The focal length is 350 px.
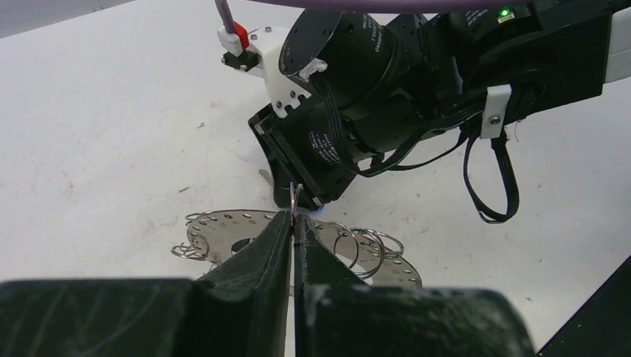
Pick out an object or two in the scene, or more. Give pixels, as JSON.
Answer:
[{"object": "keyring", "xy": [222, 230]}]

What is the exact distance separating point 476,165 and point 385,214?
0.146m

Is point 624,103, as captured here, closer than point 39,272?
No

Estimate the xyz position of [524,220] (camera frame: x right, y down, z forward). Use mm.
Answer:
(249, 50, 421)

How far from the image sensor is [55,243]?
351 millimetres

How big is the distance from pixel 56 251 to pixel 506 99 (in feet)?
1.359

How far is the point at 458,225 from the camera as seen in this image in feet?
1.340

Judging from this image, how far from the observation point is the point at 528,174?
17.93 inches

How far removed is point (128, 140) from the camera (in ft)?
1.380

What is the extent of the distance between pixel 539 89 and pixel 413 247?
0.240 metres

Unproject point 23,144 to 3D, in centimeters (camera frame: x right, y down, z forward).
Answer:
(-34.7, -4.1, 40.3)

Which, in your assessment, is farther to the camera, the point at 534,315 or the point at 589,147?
the point at 589,147

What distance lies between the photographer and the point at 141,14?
53.6cm

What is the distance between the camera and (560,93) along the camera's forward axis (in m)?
0.185

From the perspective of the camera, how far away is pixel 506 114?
192 millimetres

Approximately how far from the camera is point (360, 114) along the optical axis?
0.223m

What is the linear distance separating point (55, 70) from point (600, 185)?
739 millimetres
